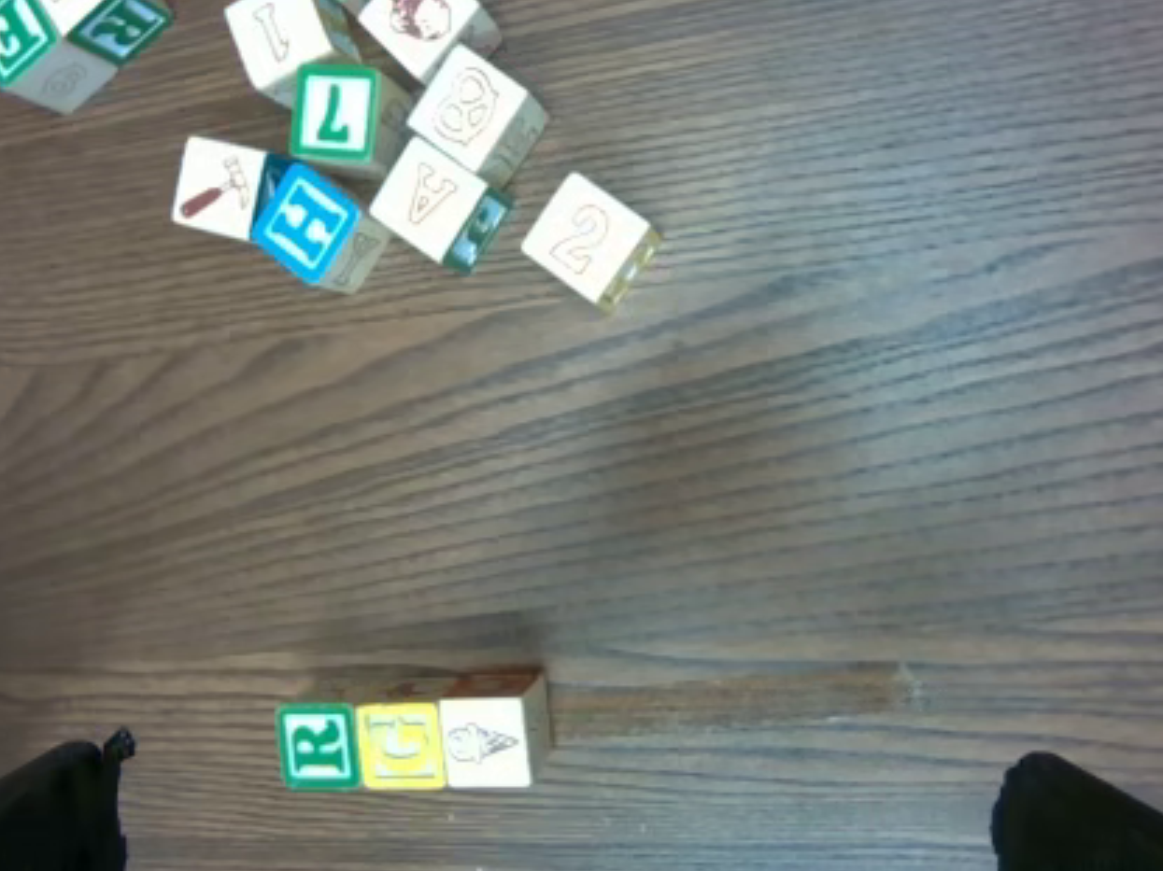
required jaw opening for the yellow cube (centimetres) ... 3
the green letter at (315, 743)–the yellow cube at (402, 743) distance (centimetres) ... 3
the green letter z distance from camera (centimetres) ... 31
